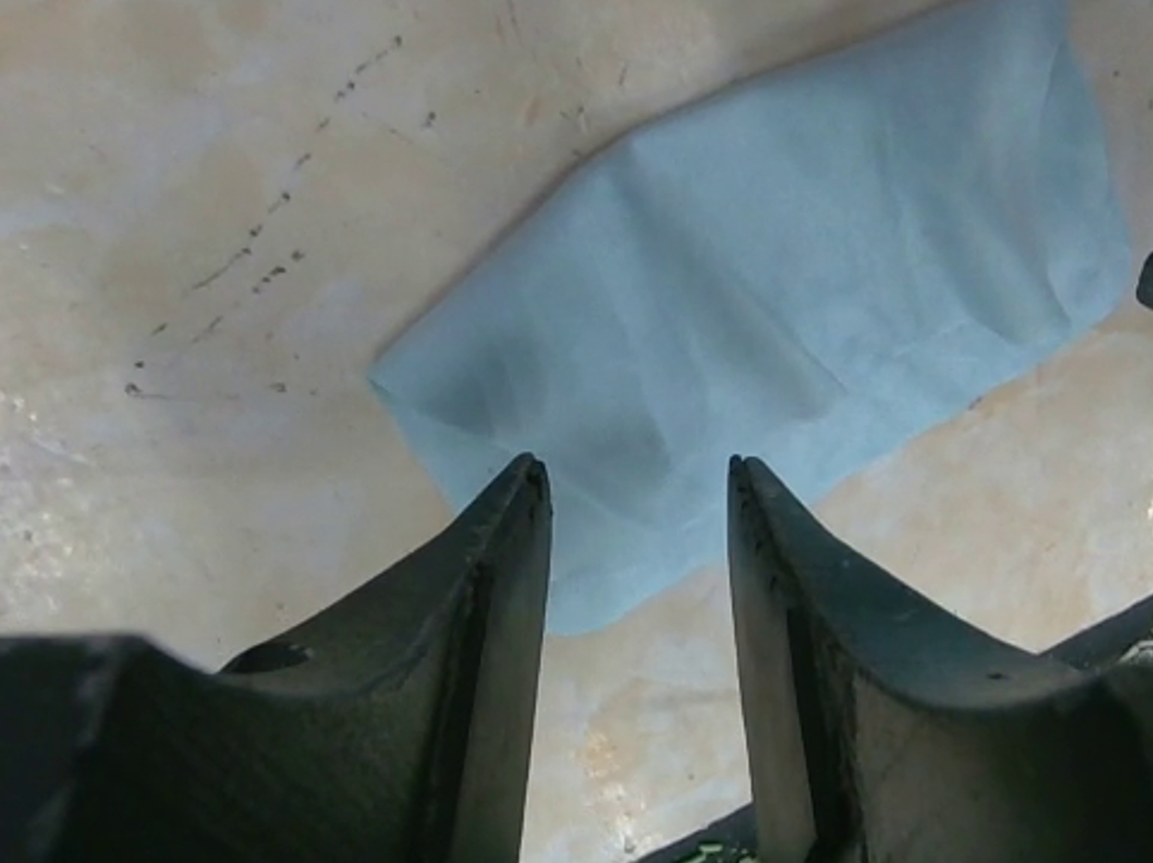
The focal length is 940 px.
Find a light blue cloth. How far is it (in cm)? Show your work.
Pixel: (821, 254)
Edge pixels: (442, 488), (1090, 93)
Apparent size = √((1090 - 442)² + (488 - 93)²) = 759 px
Real size ≈ 13.9 cm
Depth = focal length × real size / apparent size = 940 × 13.9 / 759 = 17.2 cm
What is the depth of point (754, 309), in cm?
16.7
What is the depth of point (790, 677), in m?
0.079
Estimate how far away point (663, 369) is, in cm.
16.5
